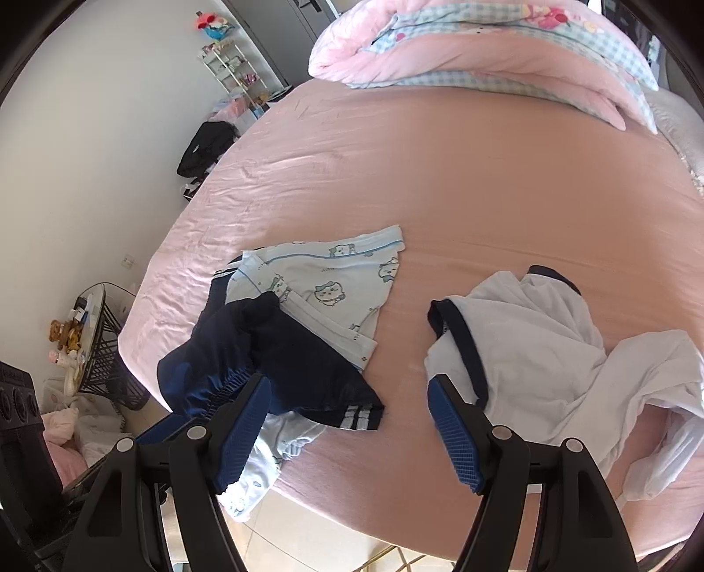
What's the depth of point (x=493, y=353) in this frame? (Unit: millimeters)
Around 214 mm.
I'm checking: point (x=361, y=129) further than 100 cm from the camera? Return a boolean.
False
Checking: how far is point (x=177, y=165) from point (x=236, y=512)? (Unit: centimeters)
Best guess: 223.3 cm.
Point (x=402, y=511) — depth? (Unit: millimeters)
214 mm or so.
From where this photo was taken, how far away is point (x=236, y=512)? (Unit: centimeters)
Estimated at 25.3 cm.
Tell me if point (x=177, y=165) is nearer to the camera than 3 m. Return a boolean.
True
